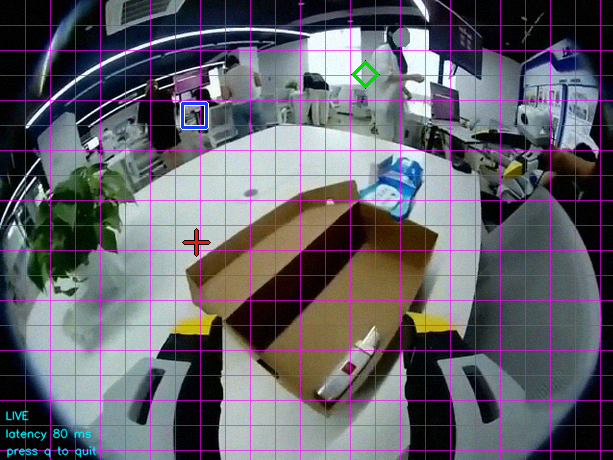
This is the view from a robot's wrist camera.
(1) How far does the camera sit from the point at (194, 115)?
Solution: 2407 millimeters
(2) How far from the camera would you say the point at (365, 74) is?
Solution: 3889 millimeters
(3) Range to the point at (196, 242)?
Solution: 415 millimeters
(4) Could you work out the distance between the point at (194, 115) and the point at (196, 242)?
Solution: 3131 millimeters
